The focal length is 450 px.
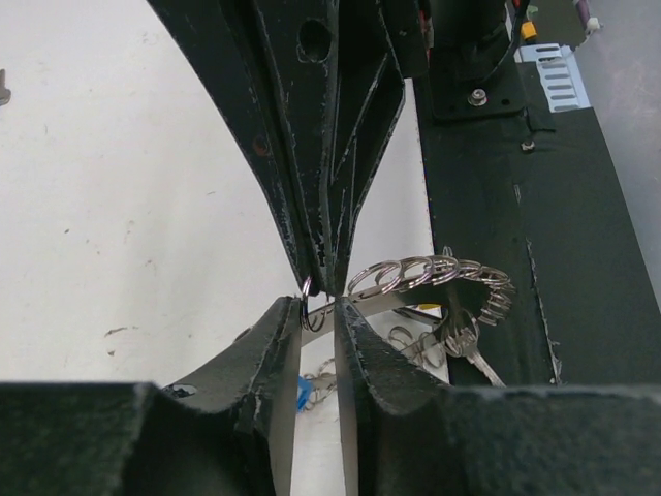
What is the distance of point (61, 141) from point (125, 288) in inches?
7.03

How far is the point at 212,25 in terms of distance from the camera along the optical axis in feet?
0.36

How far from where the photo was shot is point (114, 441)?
3.1cm

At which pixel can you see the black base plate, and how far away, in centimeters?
(560, 258), 29.5 centimeters

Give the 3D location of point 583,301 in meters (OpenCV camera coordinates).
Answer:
(0.157, 0.033, 0.281)

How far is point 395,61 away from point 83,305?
299 mm

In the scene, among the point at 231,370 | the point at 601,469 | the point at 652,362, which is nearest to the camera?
the point at 601,469

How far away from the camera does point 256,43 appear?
0.11 metres

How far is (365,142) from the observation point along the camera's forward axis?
0.16 m

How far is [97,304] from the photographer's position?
0.33 m

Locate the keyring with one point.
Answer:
(430, 272)

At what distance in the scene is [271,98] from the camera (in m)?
0.12

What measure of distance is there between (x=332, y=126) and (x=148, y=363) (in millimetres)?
253

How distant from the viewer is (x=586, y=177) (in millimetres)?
315

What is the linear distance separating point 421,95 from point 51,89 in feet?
1.20

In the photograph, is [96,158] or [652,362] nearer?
[652,362]

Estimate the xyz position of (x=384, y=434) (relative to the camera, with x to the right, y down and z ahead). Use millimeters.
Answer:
(6, 20, 47)

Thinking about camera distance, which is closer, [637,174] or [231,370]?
[231,370]

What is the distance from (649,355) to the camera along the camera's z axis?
263 millimetres
